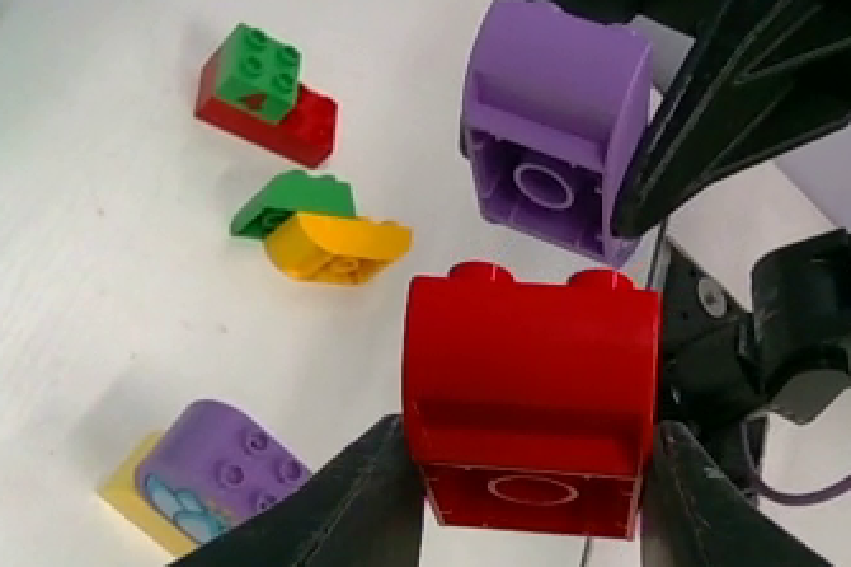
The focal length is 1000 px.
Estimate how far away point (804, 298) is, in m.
0.54
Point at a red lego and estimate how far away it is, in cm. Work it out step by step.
Position in the image: (529, 377)
Opposite edges: (404, 391), (655, 406)
Span in the image = √((655 − 404)² + (406 − 391)²) = 251 px
True span ≈ 3.1 cm
Distance from the camera = focal length × true span ÷ span in the image = 1000 × 3.1 ÷ 251 = 12.4 cm
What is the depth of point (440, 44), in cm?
60.3
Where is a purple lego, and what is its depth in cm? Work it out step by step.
Position in the image: (557, 85)
Opposite edges: (464, 121), (638, 137)
Span in the image = √((638 − 464)² + (137 − 121)²) = 175 px
True span ≈ 3.4 cm
Distance from the camera = focal length × true span ÷ span in the image = 1000 × 3.4 ÷ 175 = 19.4 cm
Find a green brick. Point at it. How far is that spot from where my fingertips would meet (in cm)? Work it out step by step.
Where the fingertips would meet: pixel (524, 441), depth ≈ 14.9 cm
Green brick: pixel (293, 191), depth ≈ 43.9 cm
Forward = object depth − fingertip depth = 43.9 − 14.9 = 29.0 cm
Right of the fingertips ≈ -11.3 cm
Down from the fingertips ≈ -7.7 cm
Straight-line distance = √(forward² + right² + down²) = √(29.0² + (-11.3)² + (-7.7)²) = 32.1 cm
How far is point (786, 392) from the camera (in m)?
0.55
